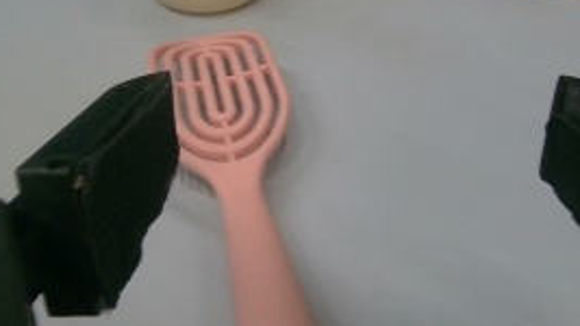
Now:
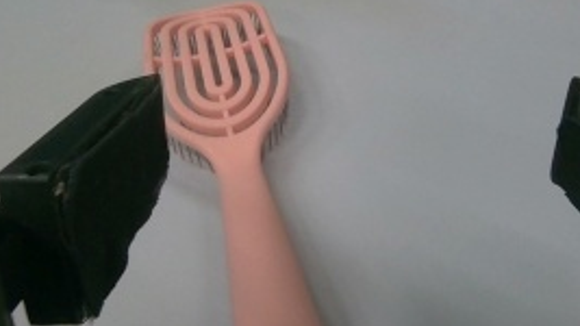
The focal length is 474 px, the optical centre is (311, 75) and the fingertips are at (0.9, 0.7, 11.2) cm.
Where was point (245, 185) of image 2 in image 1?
[247, 207]
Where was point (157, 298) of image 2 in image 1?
[157, 322]
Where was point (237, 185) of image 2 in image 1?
[239, 208]
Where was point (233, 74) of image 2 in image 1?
[235, 102]
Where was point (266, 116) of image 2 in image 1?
[267, 143]
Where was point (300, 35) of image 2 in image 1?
[296, 67]
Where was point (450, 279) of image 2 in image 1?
[438, 307]
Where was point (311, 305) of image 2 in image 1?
[310, 318]
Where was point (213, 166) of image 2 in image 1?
[215, 189]
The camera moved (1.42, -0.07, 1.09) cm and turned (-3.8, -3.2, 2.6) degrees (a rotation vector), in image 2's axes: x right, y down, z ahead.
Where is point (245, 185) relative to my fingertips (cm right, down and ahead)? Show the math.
Match in image 1: (247, 207)
Lens distortion: small
Corrected for the turn = (247, 207) rotated by (3.8, 3.2, -2.6) degrees = (280, 175)
Shift in x = 280 − 245 = 35 px
Pixels from centre = 280 − 311 = -31 px
Depth = (focal length × move right − pixels from centre × move ahead) ÷ shift = (474 × 1.42 − (-31) × 1.09) ÷ 35 = (673.08 − (-33.79)) ÷ 35 = 706.87 ÷ 35 = 20.2 cm
Right of the camera = (x − centre x) × depth ÷ focal length = (245 − 311) × 20.2 ÷ 474 = -2.8 cm
Down from the camera = (y − centre y) × depth ÷ focal length = (185 − 75) × 20.2 ÷ 474 = 4.7 cm
Offset = (right, down, depth) − fingertips = (-2.8, 4.7, 20.2) − (0.9, 0.7, 11.2) = (-3.7, 4.0, 9.0) cm
Between the fingers? no
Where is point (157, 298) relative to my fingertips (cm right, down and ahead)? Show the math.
Match in image 1: (157, 322)
Lens distortion: small
Corrected for the turn = (157, 322) rotated by (3.8, 3.2, -2.6) degrees = (200, 286)
Shift in x = 200 − 157 = 43 px
Pixels from centre = 200 − 311 = -111 px
Depth = (focal length × move right − pixels from centre × move ahead) ÷ shift = (474 × 1.42 − (-111) × 1.09) ÷ 43 = (673.08 − (-120.99)) ÷ 43 = 794.07 ÷ 43 = 18.5 cm
Right of the camera = (x − centre x) × depth ÷ focal length = (157 − 311) × 18.5 ÷ 474 = -6.0 cm
Down from the camera = (y − centre y) × depth ÷ focal length = (298 − 75) × 18.5 ÷ 474 = 8.7 cm
Offset = (right, down, depth) − fingertips = (-6.0, 8.7, 18.5) − (0.9, 0.7, 11.2) = (-6.9, 8.0, 7.3) cm
Between the fingers? no
